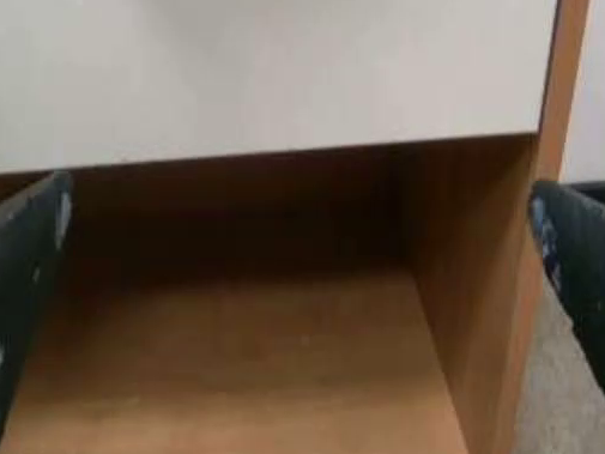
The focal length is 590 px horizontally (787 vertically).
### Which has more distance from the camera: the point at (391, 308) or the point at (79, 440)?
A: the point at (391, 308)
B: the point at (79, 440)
A

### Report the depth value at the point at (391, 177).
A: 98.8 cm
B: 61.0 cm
B

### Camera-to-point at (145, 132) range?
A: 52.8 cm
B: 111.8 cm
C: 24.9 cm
C

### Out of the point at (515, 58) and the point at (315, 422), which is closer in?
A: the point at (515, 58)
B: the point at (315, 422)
A

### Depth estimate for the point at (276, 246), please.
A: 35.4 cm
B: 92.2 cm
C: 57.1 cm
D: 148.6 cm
C

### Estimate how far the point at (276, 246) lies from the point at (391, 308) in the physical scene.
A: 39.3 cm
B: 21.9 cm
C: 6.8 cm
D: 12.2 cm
D

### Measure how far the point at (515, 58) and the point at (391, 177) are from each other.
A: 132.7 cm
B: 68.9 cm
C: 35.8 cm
C

